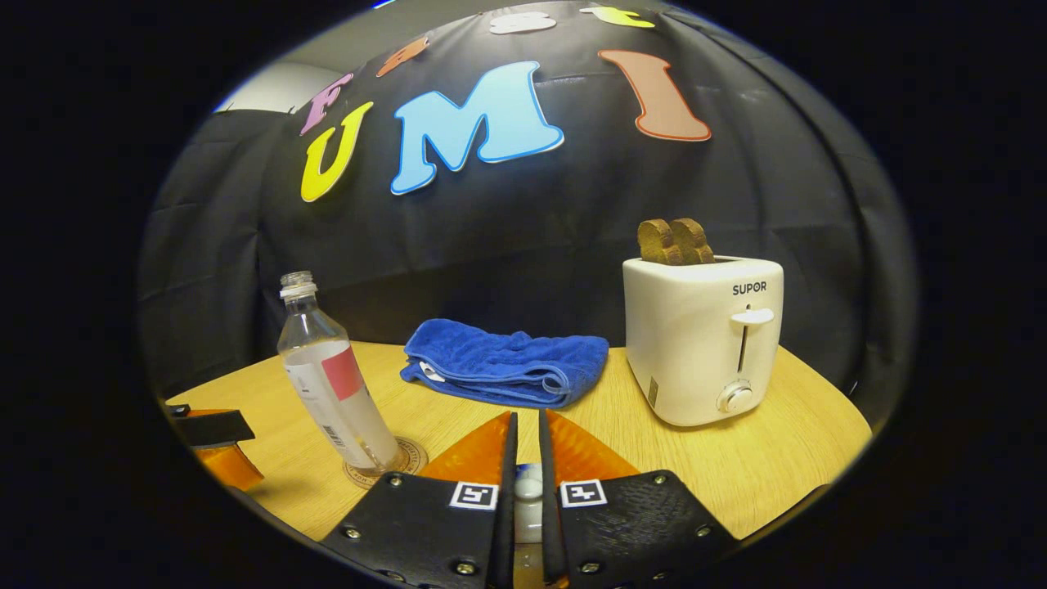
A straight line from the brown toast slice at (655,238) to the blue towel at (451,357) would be thirty-four centimetres long.
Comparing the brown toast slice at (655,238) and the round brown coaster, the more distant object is the brown toast slice.
